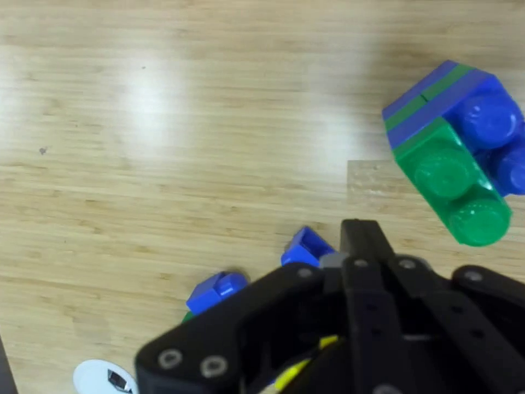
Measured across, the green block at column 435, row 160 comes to 0.030 m.
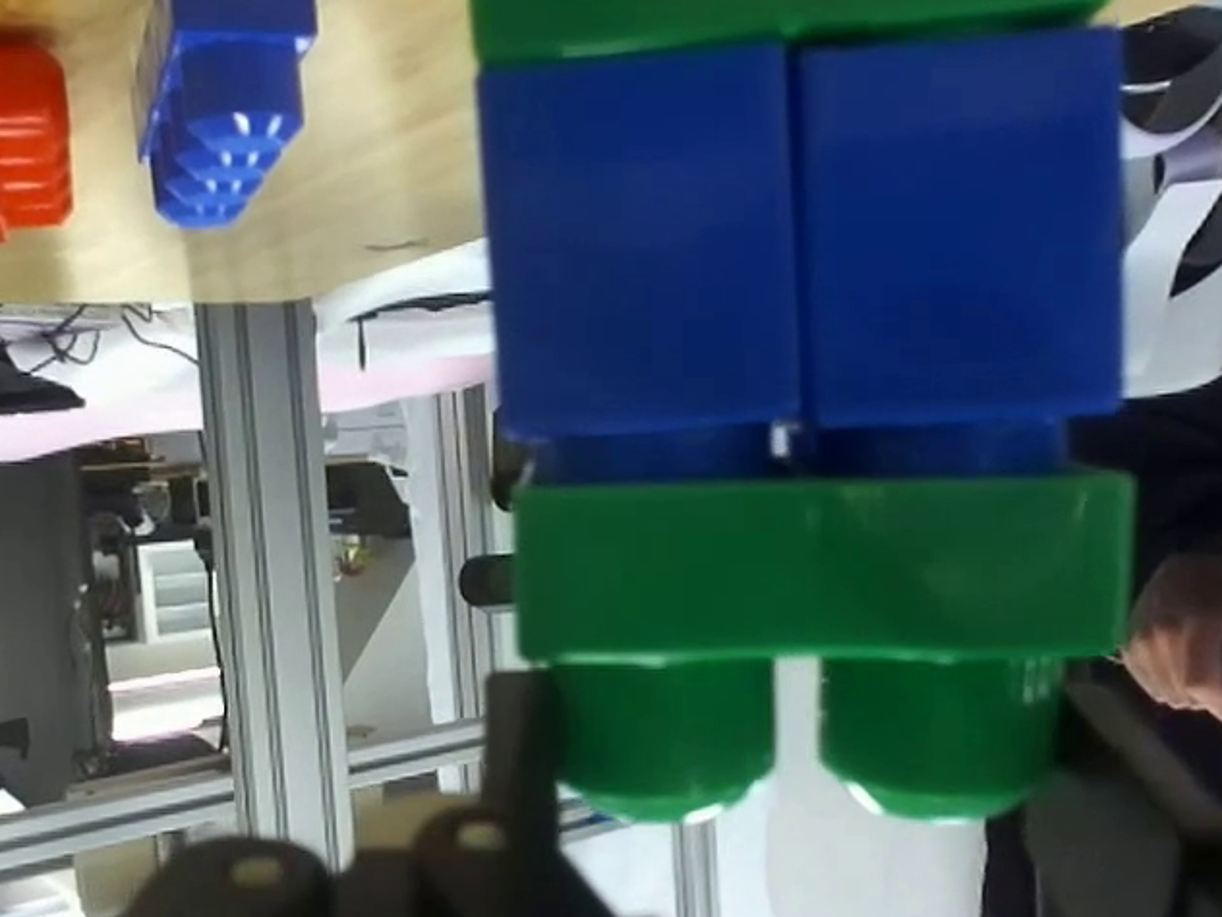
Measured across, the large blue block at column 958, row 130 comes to 0.030 m.
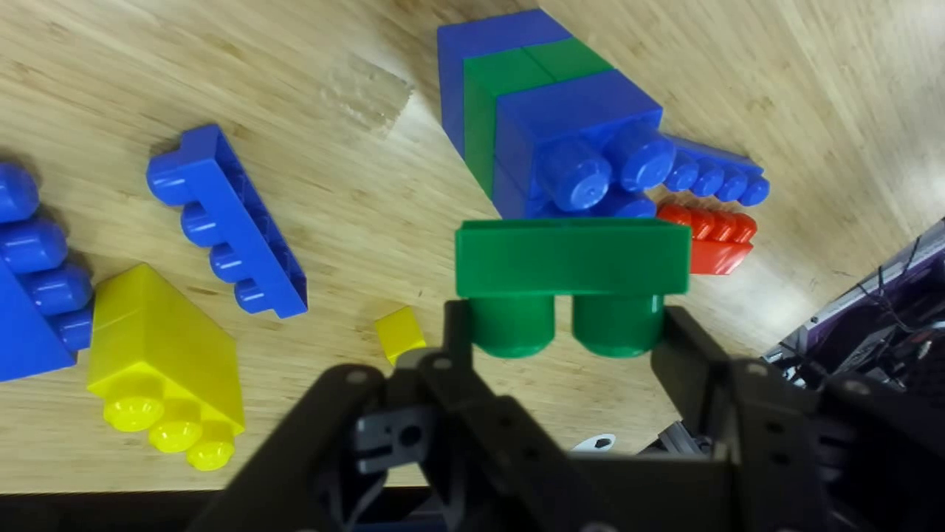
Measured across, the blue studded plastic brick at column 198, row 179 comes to 0.040 m.
